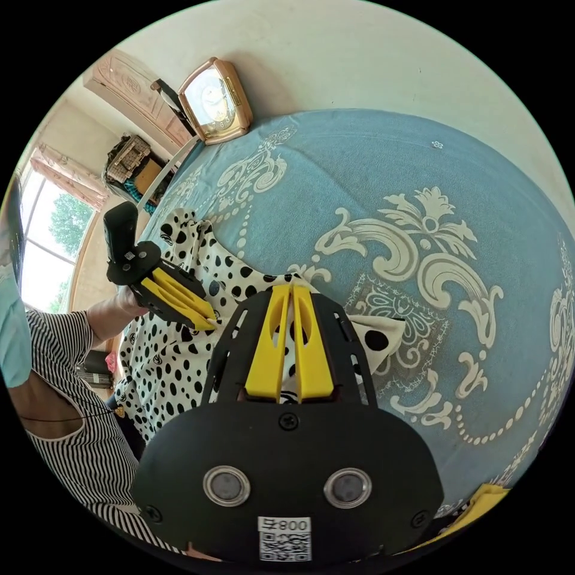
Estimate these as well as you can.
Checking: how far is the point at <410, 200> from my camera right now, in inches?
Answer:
Roughly 8.7 in.
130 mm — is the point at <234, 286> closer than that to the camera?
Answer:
no
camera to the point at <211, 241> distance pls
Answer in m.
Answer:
The camera is 0.390 m from the point at <211, 241>.
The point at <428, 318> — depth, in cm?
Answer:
About 18.1 cm.
